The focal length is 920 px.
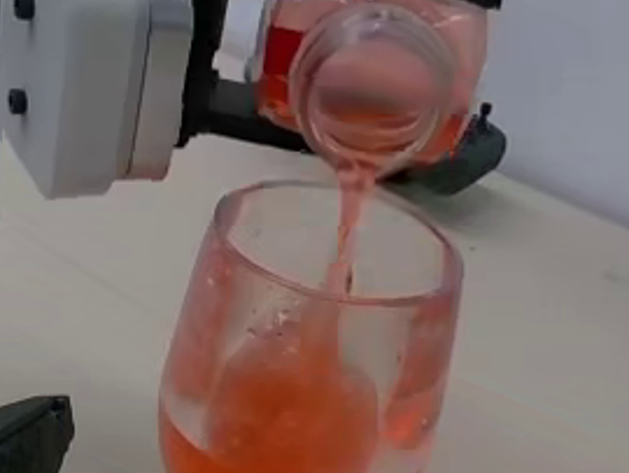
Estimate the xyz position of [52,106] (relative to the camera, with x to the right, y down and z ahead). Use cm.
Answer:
(-5.6, -2.7, 19.8)

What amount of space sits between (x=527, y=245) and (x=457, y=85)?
43.5 centimetres

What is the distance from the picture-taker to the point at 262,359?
0.206 metres

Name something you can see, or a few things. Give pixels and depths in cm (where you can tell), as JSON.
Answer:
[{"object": "bottle", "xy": [376, 75]}, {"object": "drink", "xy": [280, 457], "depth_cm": 21.3}]

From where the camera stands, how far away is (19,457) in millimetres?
85

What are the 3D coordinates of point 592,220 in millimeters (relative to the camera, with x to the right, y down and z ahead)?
(217, -11, 725)

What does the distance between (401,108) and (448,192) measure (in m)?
0.423

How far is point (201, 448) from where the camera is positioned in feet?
0.717

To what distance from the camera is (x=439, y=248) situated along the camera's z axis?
9.14 inches

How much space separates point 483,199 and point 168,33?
54.3 cm

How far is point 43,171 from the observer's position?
20.5 centimetres

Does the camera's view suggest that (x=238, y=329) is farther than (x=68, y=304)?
No

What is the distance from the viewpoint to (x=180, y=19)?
0.203 metres

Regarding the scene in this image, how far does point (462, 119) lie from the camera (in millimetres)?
249

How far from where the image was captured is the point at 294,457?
214 millimetres

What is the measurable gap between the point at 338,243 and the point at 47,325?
10.18 inches

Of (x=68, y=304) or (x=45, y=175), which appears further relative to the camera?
(x=68, y=304)
